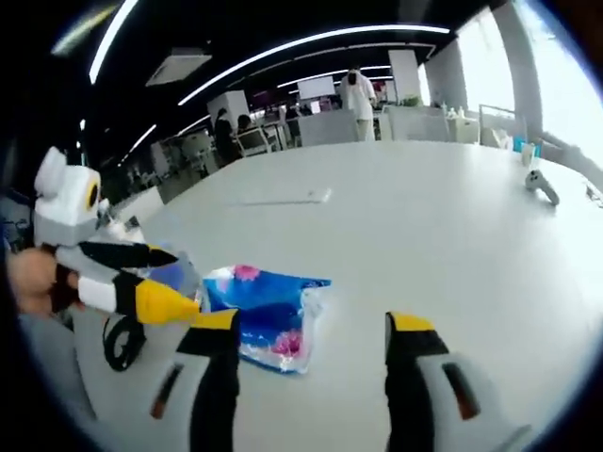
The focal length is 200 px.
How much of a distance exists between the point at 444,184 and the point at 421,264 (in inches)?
10.31

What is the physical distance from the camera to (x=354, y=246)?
0.841ft

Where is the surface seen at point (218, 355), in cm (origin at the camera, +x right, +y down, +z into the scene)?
(-3.8, 5.3, 6.2)

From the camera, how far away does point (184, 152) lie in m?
4.349

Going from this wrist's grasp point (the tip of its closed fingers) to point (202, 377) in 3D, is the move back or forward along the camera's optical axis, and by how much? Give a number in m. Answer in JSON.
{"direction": "back", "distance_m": 0.080}

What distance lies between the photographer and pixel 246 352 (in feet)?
0.502

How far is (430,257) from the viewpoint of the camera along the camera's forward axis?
0.205m

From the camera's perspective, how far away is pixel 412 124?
110.1cm

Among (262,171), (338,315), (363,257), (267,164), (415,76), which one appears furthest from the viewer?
(415,76)

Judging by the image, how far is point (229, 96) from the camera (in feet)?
13.983

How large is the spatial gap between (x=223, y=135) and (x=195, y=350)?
379.1cm

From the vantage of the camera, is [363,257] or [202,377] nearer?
[202,377]

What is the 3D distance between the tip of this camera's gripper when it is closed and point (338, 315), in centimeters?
5.9

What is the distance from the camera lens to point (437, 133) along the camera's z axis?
105.9 centimetres

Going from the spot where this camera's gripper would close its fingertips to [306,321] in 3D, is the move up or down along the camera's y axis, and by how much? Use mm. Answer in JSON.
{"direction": "down", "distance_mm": 28}

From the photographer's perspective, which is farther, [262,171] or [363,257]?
[262,171]

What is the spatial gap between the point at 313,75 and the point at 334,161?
5.260 metres

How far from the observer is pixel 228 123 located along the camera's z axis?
9.735 ft

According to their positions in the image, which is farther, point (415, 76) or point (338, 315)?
point (415, 76)

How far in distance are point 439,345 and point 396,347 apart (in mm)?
21

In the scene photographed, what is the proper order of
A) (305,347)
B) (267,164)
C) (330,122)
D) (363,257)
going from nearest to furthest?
(305,347) → (363,257) → (267,164) → (330,122)

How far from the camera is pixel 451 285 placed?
0.163m

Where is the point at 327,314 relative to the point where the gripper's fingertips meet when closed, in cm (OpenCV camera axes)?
(0.7, 3.1, 5.1)

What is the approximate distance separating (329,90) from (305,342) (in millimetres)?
3364

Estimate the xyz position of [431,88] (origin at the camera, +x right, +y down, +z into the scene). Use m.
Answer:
(2.908, -3.271, 3.113)

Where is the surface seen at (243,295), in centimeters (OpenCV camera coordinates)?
(-7.4, 7.7, 20.4)

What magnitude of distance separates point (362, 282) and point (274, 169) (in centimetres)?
57.1
